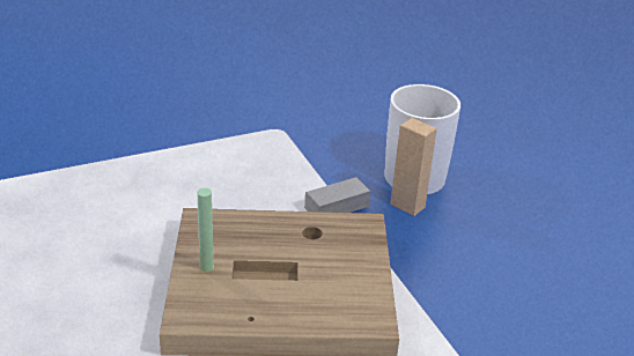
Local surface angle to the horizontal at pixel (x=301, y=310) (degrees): 0
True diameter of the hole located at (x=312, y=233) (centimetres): 1.6
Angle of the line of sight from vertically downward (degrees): 55
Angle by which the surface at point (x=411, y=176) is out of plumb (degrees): 0
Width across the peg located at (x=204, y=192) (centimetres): 1.0
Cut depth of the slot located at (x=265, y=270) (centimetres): 1.0
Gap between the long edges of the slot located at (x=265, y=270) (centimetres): 2.0
